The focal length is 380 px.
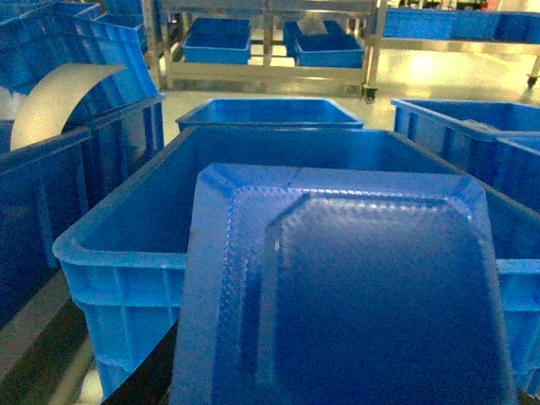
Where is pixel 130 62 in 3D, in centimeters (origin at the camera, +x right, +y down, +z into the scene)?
(-30.6, -30.7, 84.8)

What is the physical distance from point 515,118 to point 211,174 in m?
1.16

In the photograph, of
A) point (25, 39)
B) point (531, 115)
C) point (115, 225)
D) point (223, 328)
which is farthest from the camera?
point (531, 115)

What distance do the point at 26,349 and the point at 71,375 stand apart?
4.8cm

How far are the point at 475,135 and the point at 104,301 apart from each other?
0.61m

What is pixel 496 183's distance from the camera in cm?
57.3

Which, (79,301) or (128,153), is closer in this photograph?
(79,301)

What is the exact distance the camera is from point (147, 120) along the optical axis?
35.52 inches

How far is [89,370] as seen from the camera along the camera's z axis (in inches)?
14.47

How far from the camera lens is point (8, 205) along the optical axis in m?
0.40

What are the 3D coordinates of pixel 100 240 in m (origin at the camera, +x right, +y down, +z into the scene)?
(-0.109, 0.025, 0.248)

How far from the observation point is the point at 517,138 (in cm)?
57.1

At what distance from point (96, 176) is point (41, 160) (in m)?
0.18

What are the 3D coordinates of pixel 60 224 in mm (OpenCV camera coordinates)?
(-275, 29, 504)

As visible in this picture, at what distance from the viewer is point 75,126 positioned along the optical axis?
569 millimetres

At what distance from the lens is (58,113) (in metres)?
0.52

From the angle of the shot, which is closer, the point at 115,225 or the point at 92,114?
the point at 115,225

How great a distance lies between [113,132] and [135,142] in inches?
5.04

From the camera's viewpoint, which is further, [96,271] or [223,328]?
[96,271]

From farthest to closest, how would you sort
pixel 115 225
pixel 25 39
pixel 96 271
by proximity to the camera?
pixel 25 39
pixel 115 225
pixel 96 271

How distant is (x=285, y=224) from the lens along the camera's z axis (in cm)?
7.1

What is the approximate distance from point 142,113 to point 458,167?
26.47 inches

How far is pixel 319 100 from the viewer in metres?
1.00
